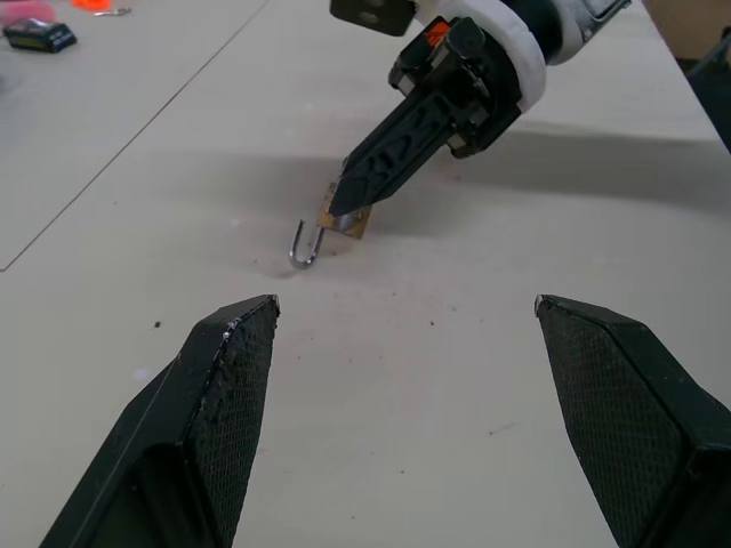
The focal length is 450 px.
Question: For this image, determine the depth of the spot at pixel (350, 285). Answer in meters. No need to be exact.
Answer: The camera is 0.22 meters from the spot at pixel (350, 285).

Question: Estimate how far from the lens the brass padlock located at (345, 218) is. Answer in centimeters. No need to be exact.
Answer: Somewhere near 24 centimeters.

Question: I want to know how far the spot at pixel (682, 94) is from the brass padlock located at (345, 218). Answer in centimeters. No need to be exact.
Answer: Close to 32 centimeters.

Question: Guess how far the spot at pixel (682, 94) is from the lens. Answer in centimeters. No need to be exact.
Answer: The camera is 37 centimeters from the spot at pixel (682, 94).

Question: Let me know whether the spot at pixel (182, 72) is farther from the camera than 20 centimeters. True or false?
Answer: True

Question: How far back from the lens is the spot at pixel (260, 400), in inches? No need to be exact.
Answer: Roughly 3 inches.

